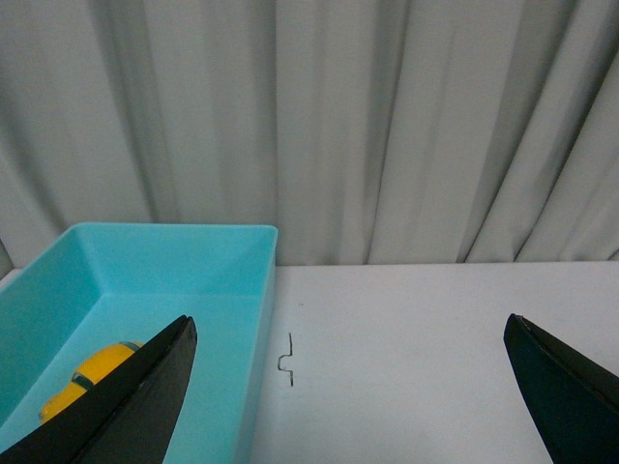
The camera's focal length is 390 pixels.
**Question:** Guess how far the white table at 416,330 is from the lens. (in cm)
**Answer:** 45.5 centimeters.

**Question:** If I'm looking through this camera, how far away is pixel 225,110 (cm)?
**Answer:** 42.1 centimeters.

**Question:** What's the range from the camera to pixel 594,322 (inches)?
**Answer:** 18.5 inches.

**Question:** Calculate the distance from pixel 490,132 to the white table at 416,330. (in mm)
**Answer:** 243 millimeters.

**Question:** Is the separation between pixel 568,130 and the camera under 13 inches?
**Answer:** Nope.

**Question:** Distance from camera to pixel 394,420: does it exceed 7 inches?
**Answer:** Yep.

